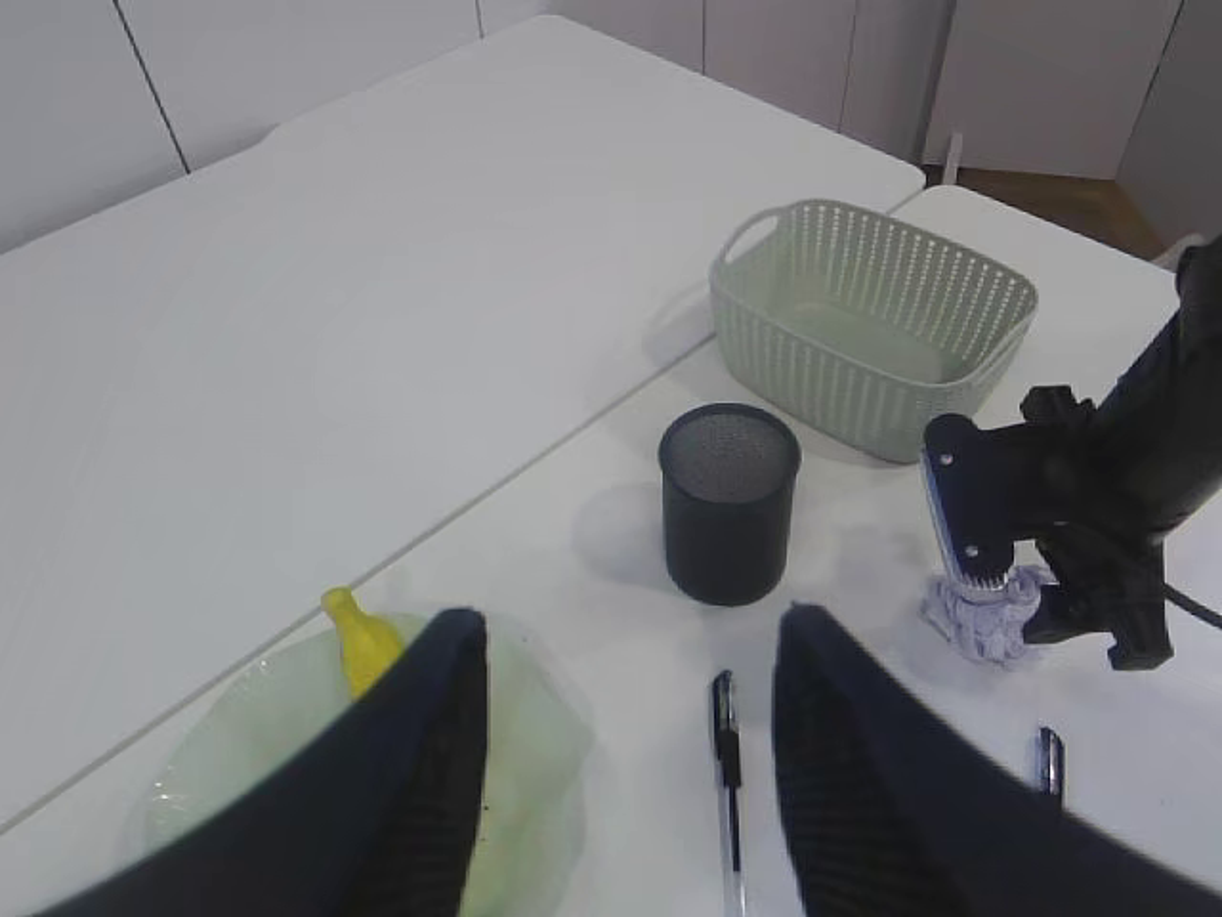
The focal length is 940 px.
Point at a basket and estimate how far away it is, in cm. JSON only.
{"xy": [877, 325], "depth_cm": 75.7}
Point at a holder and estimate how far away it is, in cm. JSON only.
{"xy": [726, 503], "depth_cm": 52.3}
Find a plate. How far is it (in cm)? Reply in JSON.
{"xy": [258, 732], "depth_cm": 52.0}
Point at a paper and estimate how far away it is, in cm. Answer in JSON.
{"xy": [972, 610], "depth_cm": 54.6}
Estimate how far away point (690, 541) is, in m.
0.56
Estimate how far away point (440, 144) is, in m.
1.01
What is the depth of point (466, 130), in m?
1.02
